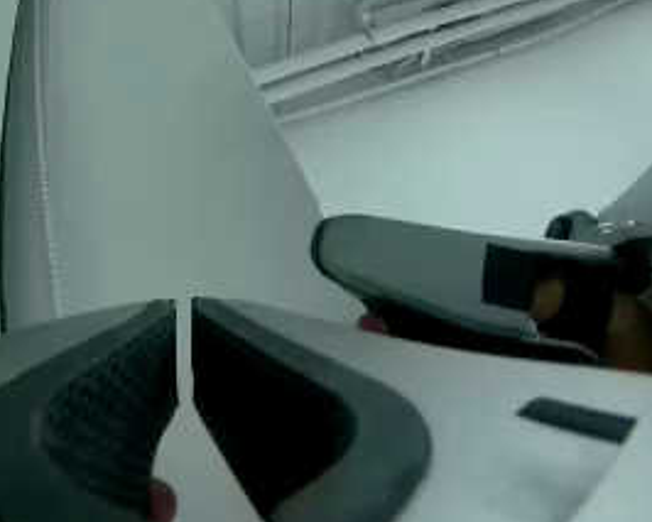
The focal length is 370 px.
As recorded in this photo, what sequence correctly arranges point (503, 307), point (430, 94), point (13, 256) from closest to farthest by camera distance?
point (503, 307) → point (13, 256) → point (430, 94)

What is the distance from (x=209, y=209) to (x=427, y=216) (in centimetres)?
205.7

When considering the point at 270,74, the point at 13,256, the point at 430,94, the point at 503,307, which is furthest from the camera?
the point at 430,94

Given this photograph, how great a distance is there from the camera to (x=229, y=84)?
0.921 feet

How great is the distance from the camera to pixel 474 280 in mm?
127

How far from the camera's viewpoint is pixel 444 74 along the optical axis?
2.398 m

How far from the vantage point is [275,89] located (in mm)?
1793

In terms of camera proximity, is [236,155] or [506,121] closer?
[236,155]

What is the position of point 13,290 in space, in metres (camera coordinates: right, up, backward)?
(-0.206, -0.038, -0.206)

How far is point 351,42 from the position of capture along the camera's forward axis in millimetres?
1729

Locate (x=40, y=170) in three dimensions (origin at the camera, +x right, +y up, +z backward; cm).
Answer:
(-22.4, 5.9, -23.3)

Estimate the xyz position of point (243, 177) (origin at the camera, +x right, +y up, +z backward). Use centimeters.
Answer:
(-5.7, 5.8, -26.1)

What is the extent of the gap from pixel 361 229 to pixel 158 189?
177 mm

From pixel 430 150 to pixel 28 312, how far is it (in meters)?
2.331

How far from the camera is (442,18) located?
191.2cm

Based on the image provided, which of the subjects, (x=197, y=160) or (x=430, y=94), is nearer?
(x=197, y=160)

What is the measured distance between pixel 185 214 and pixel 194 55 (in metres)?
0.160

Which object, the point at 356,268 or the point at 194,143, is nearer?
the point at 356,268

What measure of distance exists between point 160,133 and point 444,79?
101.05 inches

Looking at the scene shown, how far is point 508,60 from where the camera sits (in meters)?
2.504

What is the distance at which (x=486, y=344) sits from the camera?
133mm

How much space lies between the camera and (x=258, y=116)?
276 millimetres

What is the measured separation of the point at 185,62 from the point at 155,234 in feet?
0.544
